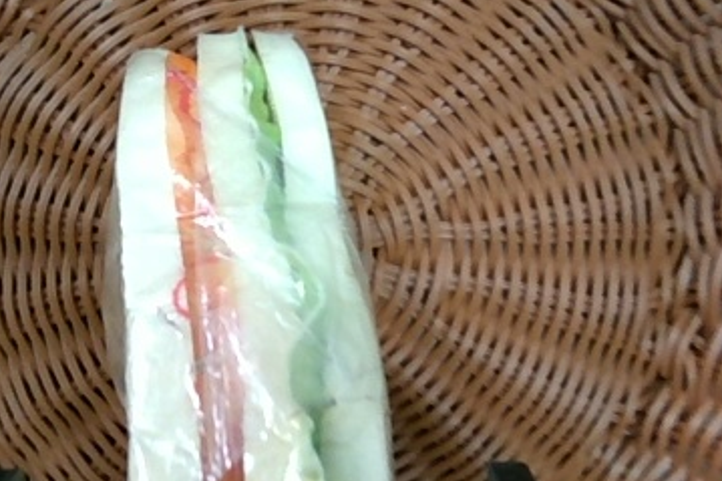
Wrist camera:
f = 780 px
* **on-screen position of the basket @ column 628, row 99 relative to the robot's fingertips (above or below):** above
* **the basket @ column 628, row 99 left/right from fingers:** right: 4.2 inches
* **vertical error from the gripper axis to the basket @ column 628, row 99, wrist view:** up: 2.7 inches
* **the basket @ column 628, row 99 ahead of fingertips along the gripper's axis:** 2.9 inches
